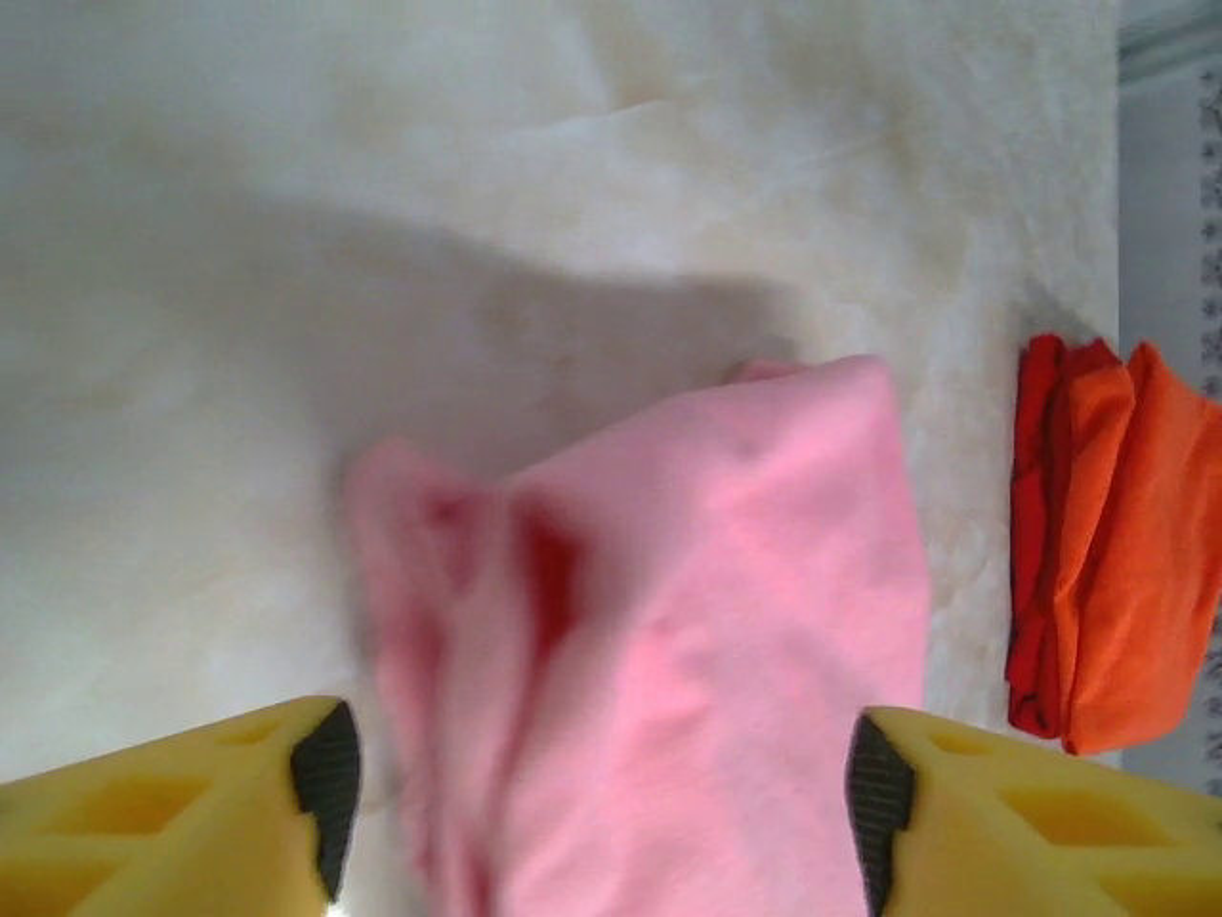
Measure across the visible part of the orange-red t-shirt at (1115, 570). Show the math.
Physical size ~ 19.6 cm
Endpoints: (1111, 750), (1120, 360)
Size in the image = sqrt((1120 - 1111)**2 + (750 - 360)**2) = 390 px
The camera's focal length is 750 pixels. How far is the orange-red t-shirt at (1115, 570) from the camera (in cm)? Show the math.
Distance from the camera = focal length * physical size / size in the image = 750 * 19.6 / 390 = 37.7 cm
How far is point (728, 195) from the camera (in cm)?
23.8
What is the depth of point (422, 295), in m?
0.166
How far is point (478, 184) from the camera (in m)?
0.176
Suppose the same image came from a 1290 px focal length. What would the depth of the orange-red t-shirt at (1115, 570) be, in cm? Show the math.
Distance from the camera = focal length * physical size / size in the image = 1290 * 19.6 / 390 = 64.8 cm
